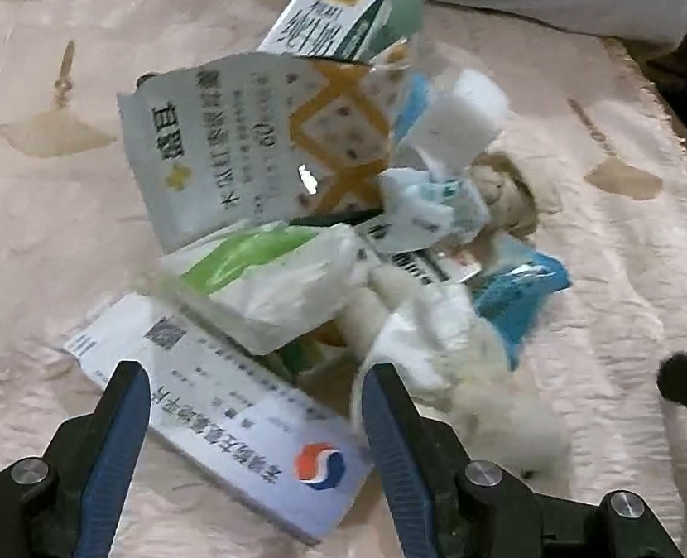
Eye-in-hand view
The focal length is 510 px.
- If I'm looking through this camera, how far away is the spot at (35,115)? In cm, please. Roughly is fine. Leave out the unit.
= 26
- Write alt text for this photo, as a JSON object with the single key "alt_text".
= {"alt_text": "Black gripper jaws in front of a pile of crumpled wrappers, packets and a white box on a pale patterned fabric surface."}
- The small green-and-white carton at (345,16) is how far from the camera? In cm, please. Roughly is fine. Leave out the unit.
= 26
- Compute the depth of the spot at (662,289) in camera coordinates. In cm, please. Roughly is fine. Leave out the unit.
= 27
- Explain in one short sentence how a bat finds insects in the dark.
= Most insect-eating bats make high-pitched calls and listen for the echoes that bounce back from their prey.
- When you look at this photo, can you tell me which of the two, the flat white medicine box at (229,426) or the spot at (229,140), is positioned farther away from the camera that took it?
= spot at (229,140)
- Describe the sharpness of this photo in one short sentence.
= The photo is somewhat soft and grainy, with fine details smeared.
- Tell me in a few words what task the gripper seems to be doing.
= Picking up or sorting litter
